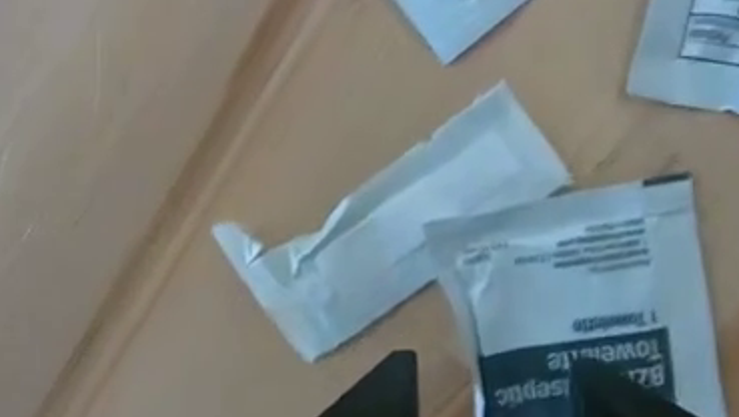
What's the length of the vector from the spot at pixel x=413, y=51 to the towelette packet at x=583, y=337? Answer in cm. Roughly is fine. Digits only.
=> 6
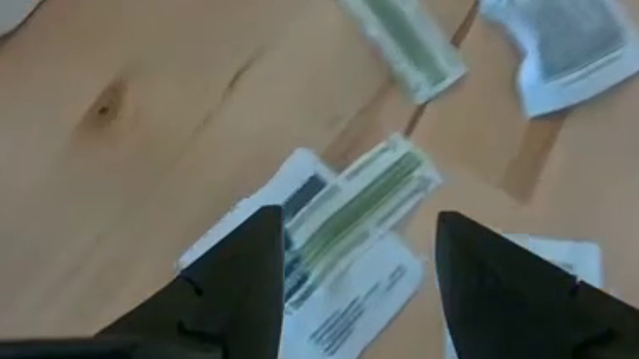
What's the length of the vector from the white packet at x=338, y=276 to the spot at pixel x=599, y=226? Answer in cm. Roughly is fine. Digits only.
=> 9
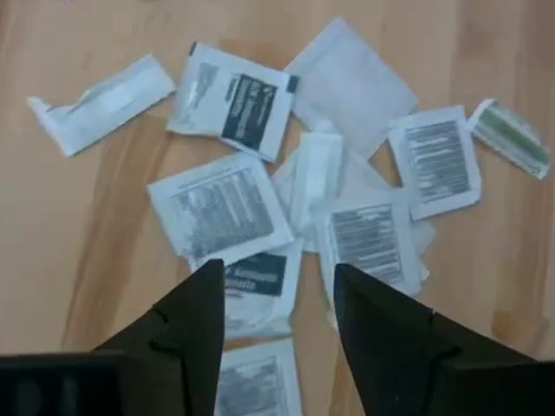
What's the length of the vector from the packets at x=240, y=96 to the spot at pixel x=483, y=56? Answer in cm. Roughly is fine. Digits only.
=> 15
